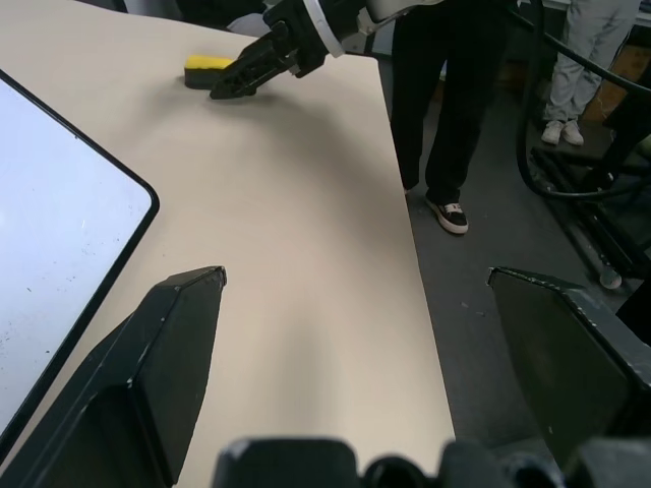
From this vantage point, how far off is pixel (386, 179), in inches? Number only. 13.0
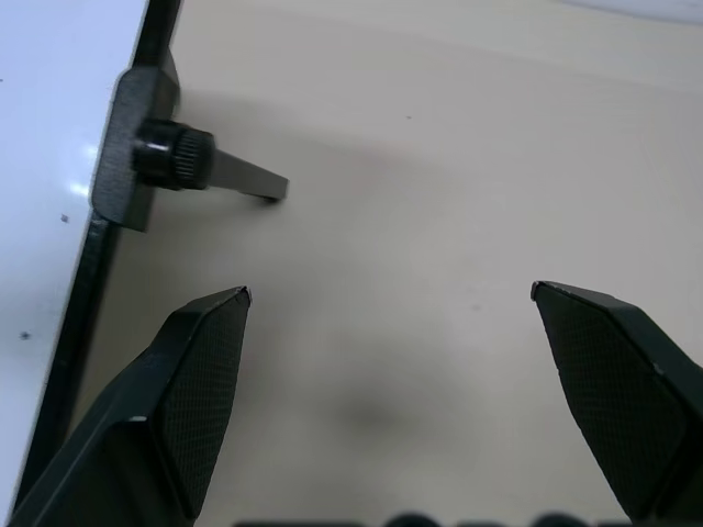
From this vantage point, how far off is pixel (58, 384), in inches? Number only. 3.7
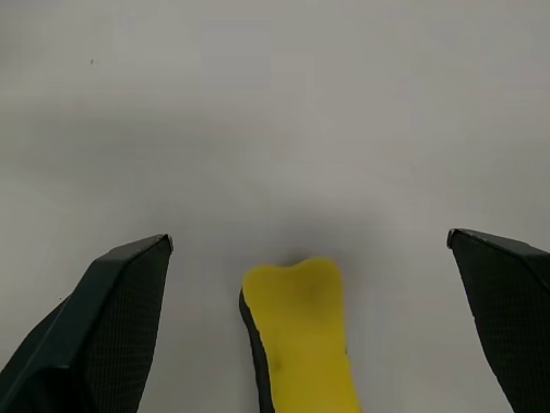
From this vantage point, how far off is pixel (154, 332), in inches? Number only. 3.5
